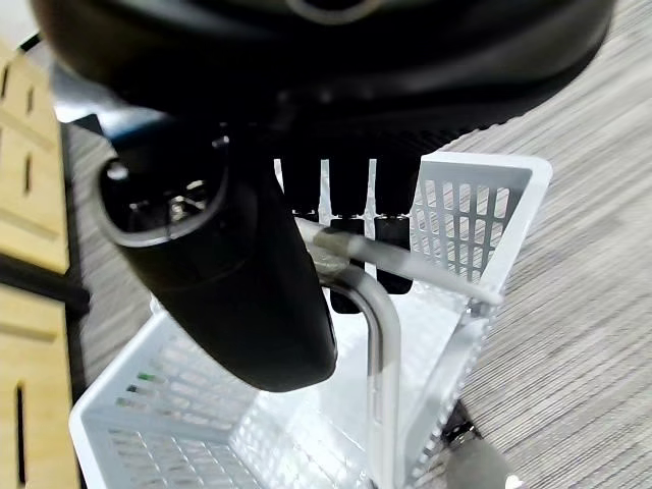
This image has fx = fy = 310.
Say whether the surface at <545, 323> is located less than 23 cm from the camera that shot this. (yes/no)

no

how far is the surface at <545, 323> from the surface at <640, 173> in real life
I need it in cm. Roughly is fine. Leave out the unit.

38

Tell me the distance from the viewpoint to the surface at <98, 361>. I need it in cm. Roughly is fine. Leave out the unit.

83

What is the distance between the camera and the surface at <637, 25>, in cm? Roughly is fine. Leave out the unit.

77

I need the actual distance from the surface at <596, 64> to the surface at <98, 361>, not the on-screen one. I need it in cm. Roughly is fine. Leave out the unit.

151

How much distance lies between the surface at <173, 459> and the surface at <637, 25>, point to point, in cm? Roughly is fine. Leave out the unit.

134

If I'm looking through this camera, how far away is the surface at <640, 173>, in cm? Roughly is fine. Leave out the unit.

62

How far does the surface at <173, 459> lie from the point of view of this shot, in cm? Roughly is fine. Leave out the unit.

32

